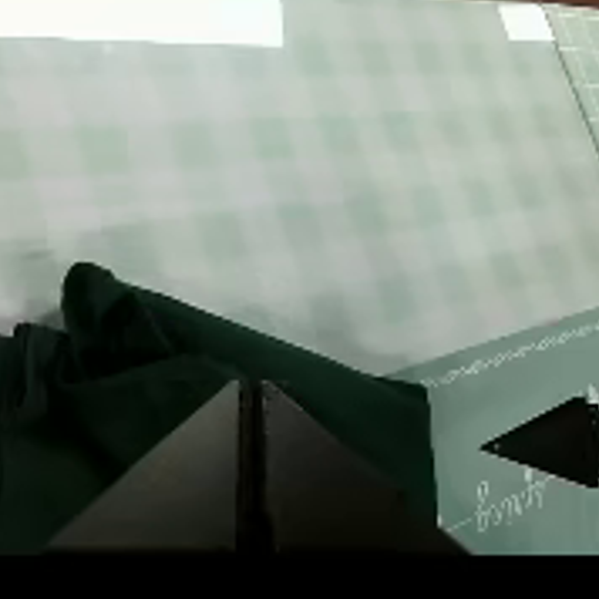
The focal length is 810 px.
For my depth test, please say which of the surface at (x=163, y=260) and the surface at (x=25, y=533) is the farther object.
surface at (x=163, y=260)
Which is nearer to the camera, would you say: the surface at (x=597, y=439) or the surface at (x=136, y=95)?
surface at (x=597, y=439)
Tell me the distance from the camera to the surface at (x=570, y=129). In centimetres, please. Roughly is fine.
94
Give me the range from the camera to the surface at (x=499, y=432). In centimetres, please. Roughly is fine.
72
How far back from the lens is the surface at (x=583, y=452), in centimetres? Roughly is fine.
50
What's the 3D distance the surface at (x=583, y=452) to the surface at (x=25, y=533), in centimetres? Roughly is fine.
33
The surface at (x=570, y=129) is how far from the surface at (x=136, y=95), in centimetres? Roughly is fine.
55
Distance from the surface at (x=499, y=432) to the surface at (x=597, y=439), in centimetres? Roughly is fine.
22
